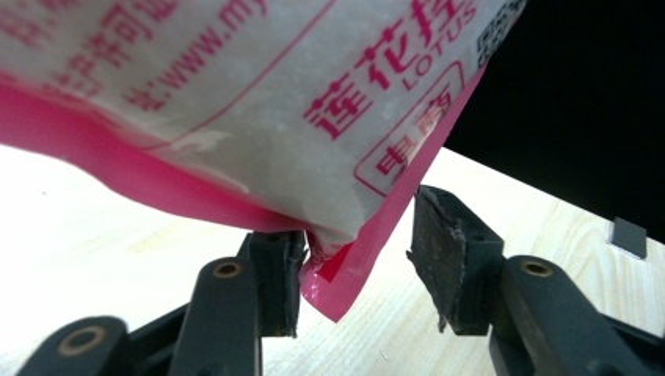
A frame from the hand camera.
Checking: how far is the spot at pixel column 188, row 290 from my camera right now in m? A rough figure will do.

0.15

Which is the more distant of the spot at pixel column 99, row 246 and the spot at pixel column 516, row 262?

spot at pixel column 99, row 246

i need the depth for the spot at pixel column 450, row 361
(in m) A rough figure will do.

0.15

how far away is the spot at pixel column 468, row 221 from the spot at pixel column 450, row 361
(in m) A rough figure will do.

0.10

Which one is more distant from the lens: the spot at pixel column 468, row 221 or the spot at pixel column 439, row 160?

spot at pixel column 439, row 160

